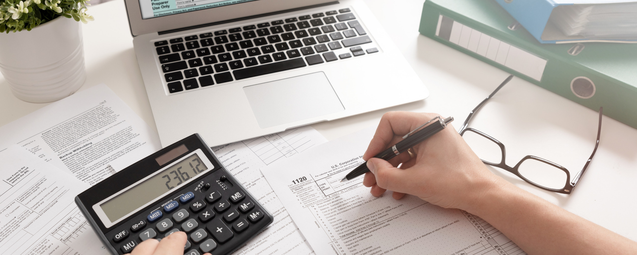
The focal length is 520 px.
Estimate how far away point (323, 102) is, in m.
0.631
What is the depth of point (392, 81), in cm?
66.0
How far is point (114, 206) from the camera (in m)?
0.494
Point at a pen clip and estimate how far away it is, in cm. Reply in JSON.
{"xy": [421, 126], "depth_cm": 52.1}
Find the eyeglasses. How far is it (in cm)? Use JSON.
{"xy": [527, 163], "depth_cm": 57.6}
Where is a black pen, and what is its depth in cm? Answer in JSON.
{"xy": [403, 144], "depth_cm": 51.8}
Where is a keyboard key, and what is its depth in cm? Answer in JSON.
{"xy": [269, 68], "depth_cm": 65.9}
